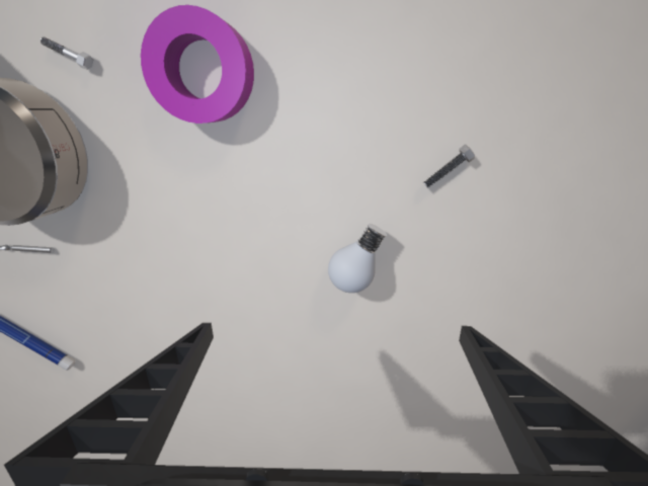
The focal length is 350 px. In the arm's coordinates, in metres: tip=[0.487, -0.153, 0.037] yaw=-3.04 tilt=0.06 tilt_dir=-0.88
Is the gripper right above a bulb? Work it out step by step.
Bulb: at (356, 261)
Going straight down, the gripper lands at: (340, 254)
Error right in the picture ≈ 0.011 m
Error up in the picture ≈ -0.003 m
Picture right, in the arm's axes = (cos(yaw), sin(yaw)) = (cos(-3.04), sin(-3.04)) = (-0.995, -0.101)
Picture up, in the arm's axes = (-sin(yaw), cos(yaw)) = (0.101, -0.995)
Move = error right × picture right + error up × picture up = 0.011 × (-0.995, -0.101) + (-0.003) × (0.101, -0.995) = (-0.011, 0.002) m
New position = tip + move = (0.487, -0.153) + (-0.011, 0.002) = (0.476, -0.151) m
Length of the move = √((-0.011)² + 0.002²) = 0.011 m
Lined up (within 0.02 m)? 0.011 < 0.02, so yes
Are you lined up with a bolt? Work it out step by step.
Bolt: at (452, 165)
Going straight down, the gripper lands at: (340, 254)
Error right in the picture ≈ 0.066 m
Error up in the picture ≈ 0.053 m
Picture right, in the arm's axes = (cos(yaw), sin(yaw)) = (cos(-3.04), sin(-3.04)) = (-0.995, -0.101)
Picture up, in the arm's axes = (-sin(yaw), cos(yaw)) = (0.101, -0.995)
Move = error right × picture right + error up × picture up = 0.066 × (-0.995, -0.101) + 0.053 × (0.101, -0.995) = (-0.060, -0.059) m
New position = tip + move = (0.487, -0.153) + (-0.060, -0.059) = (0.427, -0.212) m
Length of the move = √((-0.060)² + (-0.059)²) = 0.084 m
Lined up (within 0.02 m)? 0.084 ≥ 0.02, so no
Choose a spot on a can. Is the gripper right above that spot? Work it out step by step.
Can: at (36, 155)
Going straight down, the gripper lands at: (340, 254)
Error right in the picture ≈ -0.170 m
Error up in the picture ≈ 0.062 m
Picture right, in the arm's axes = (cos(yaw), sin(yaw)) = (cos(-3.04), sin(-3.04)) = (-0.995, -0.101)
Picture up, in the arm's axes = (-sin(yaw), cos(yaw)) = (0.101, -0.995)
Move = error right × picture right + error up × picture up = -0.170 × (-0.995, -0.101) + 0.062 × (0.101, -0.995) = (0.175, -0.045) m
New position = tip + move = (0.487, -0.153) + (0.175, -0.045) = (0.662, -0.198) m
Length of the move = √(0.175² + (-0.045)²) = 0.181 m
Lined up (within 0.02 m)? 0.181 ≥ 0.02, so no
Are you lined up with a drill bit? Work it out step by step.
Drill bit: at (27, 248)
Going straight down, the gripper lands at: (340, 254)
Error right in the picture ≈ -0.225 m
Error up in the picture ≈ -0.007 m
Picture right, in the arm's axes = (cos(yaw), sin(yaw)) = (cos(-3.04), sin(-3.04)) = (-0.995, -0.101)
Picture up, in the arm's axes = (-sin(yaw), cos(yaw)) = (0.101, -0.995)
Move = error right × picture right + error up × picture up = -0.225 × (-0.995, -0.101) + (-0.007) × (0.101, -0.995) = (0.223, 0.030) m
New position = tip + move = (0.487, -0.153) + (0.223, 0.030) = (0.710, -0.123) m
Length of the move = √(0.223² + 0.030²) = 0.225 m
Lined up (within 0.02 m)? 0.225 ≥ 0.02, so no
